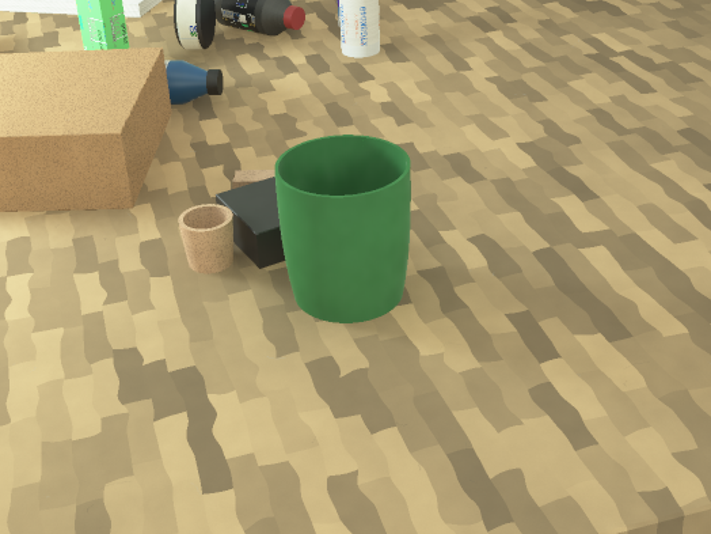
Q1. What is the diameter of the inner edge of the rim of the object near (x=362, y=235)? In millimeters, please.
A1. 99

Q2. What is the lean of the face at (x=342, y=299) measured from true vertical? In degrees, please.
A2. 7

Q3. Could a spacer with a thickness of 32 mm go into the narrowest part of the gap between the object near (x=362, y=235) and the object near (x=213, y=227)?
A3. Yes

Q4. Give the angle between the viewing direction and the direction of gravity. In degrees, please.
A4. 57

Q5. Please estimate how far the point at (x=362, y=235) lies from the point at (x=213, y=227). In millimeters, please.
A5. 156

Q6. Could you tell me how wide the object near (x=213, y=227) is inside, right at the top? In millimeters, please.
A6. 39

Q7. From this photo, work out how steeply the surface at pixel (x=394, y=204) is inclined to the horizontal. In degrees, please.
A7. 90

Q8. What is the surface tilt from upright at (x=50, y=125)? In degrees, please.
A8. 90

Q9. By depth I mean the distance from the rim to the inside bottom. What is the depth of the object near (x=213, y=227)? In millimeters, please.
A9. 36

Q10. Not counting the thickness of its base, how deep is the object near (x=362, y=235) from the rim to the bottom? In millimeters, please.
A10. 113

